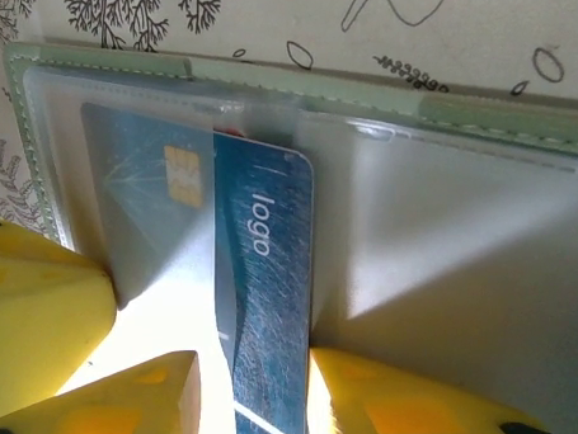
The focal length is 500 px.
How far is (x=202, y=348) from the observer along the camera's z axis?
11.2 centimetres

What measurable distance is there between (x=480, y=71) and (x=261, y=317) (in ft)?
0.187

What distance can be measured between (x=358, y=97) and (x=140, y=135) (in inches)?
1.76

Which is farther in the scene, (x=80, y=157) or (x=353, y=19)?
(x=80, y=157)

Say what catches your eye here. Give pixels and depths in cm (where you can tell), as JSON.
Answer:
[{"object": "clear sleeve", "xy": [136, 243]}, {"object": "open card holder", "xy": [497, 246], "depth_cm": 6.9}, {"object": "blue credit card", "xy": [263, 246], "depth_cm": 8.7}]

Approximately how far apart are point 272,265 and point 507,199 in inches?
1.56

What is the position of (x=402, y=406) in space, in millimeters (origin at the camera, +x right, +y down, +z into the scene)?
(16, 27, 74)

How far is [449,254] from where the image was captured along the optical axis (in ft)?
0.239

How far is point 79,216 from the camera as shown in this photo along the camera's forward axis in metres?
0.123

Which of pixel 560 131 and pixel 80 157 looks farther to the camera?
pixel 80 157

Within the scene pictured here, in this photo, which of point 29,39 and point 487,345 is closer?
point 487,345

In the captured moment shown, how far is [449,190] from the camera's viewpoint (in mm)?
68

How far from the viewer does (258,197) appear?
3.25 inches

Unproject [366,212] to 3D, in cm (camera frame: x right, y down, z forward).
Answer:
(1.1, -0.1, 7.6)

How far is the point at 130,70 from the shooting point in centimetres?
9.6

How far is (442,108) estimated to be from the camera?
0.215 feet

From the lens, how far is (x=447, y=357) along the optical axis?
0.081 m

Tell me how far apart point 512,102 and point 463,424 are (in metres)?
0.042
